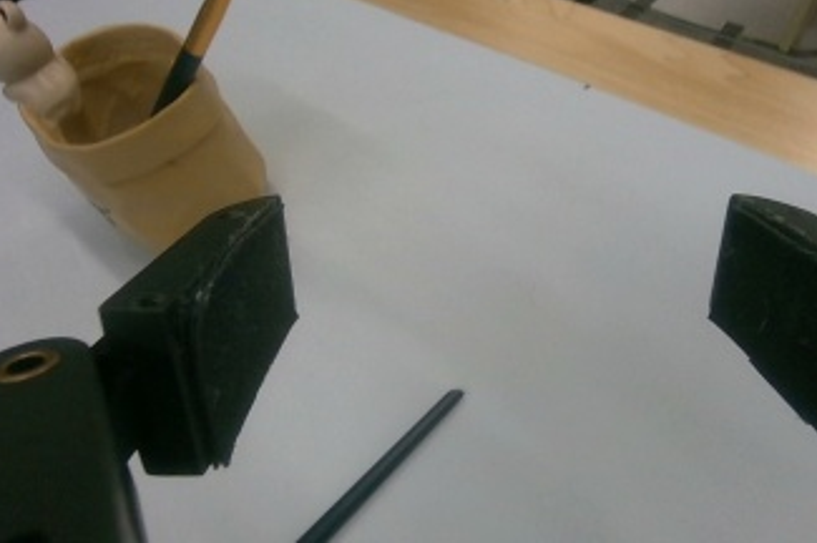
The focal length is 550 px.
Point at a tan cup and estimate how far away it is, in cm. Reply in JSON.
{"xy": [167, 167], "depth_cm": 21.0}
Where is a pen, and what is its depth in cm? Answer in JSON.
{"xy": [214, 6], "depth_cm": 18.0}
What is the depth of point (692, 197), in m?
0.256
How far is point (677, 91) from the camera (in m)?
0.332
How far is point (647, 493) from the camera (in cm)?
18.3
